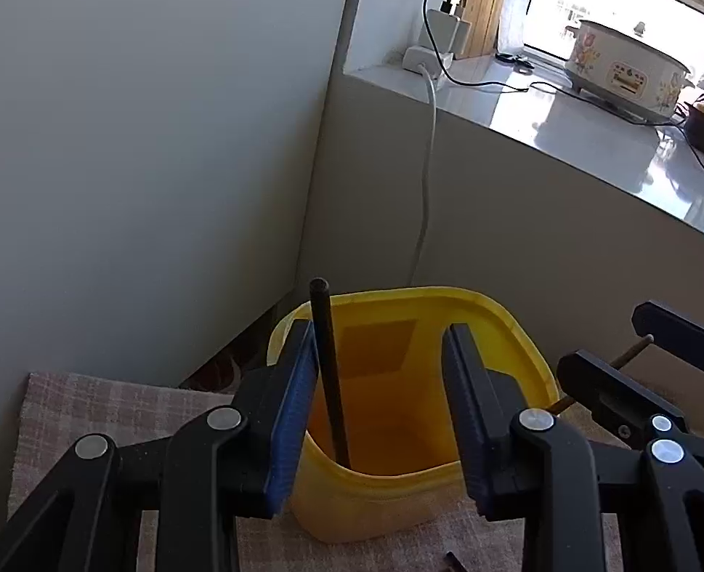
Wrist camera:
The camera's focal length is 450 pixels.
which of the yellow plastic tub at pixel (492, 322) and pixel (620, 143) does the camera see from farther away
My answer is pixel (620, 143).
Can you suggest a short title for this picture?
Gripper Reaching Over a Yellow Bin
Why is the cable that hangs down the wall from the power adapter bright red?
The cable hanging down the wall is actually white, not red.
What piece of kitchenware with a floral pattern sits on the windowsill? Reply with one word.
Cooker
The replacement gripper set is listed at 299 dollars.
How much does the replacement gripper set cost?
The replacement gripper set costs 299 dollars.
